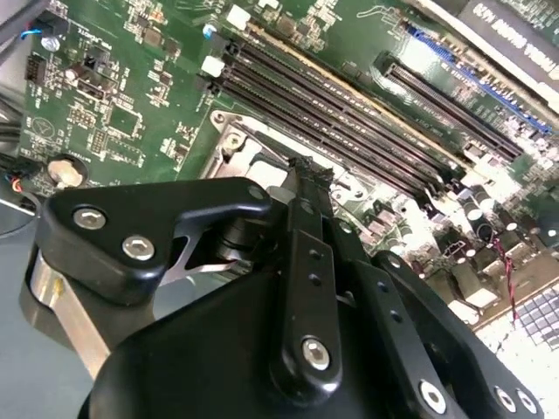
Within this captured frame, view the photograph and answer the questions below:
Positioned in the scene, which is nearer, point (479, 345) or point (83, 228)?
point (83, 228)

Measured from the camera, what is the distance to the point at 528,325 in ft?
0.67

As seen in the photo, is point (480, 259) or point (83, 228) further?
point (480, 259)

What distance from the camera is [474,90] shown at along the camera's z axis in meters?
0.17

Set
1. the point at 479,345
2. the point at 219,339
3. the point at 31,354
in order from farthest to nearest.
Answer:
the point at 31,354 → the point at 479,345 → the point at 219,339

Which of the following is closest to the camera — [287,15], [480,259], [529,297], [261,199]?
[261,199]

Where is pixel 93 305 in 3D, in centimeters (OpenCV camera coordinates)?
(-3.6, 1.9, 6.8)

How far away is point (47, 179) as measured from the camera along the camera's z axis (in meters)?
0.22

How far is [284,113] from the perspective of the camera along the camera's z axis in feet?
0.59

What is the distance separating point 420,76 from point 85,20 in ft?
0.53

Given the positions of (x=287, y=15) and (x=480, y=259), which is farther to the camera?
(x=480, y=259)

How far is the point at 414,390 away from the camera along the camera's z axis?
6.2cm

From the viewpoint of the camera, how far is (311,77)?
0.553 ft

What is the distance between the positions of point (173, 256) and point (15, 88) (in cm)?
18.1

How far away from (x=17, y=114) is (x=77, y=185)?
5.2 cm

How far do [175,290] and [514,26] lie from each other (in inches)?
8.95

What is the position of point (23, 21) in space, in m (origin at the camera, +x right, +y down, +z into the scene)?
(-0.104, -0.076, 0.140)

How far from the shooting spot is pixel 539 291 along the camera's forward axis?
20.4 centimetres

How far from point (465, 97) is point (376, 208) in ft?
0.26

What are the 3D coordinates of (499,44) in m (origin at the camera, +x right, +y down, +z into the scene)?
(0.062, -0.046, 0.097)

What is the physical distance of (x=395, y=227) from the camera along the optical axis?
0.23 m

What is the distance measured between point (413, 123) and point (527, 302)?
13.2cm

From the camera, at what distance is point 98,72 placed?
175mm
